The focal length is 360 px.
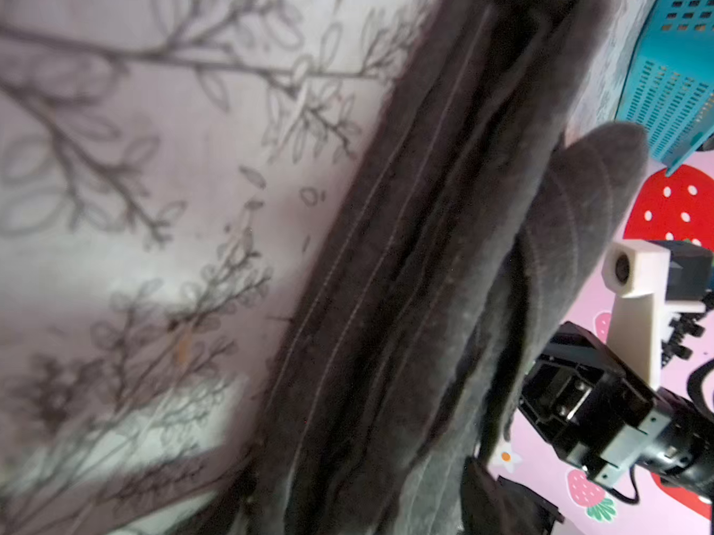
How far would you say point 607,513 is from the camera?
67.7cm

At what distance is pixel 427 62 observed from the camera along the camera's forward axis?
74 millimetres

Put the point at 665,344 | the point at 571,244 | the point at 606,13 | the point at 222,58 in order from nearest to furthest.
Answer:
the point at 222,58
the point at 606,13
the point at 571,244
the point at 665,344

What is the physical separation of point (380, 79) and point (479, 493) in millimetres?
85

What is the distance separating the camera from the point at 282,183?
6.2cm

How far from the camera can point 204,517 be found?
0.084 meters

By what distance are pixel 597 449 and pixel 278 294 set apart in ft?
0.747

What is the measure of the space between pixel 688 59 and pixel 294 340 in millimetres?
479

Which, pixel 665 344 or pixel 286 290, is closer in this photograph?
pixel 286 290

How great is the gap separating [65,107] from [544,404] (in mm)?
256

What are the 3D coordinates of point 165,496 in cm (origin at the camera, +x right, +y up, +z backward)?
(-3.8, -4.2, -7.1)

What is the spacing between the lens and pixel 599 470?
207 mm

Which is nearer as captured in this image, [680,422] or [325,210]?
[325,210]

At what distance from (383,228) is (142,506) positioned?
68mm

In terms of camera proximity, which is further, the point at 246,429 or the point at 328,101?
the point at 246,429

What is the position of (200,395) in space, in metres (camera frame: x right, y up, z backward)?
(-0.029, -0.022, -0.067)

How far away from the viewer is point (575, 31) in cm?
6.7

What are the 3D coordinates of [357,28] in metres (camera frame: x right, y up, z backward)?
(0.000, 0.038, -0.061)

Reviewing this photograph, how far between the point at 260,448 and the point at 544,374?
8.03 inches

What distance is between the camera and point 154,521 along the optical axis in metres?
0.071

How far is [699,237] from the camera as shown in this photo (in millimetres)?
575

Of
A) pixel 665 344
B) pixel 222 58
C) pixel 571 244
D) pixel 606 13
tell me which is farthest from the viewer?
pixel 665 344

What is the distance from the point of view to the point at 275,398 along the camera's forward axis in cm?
8.6
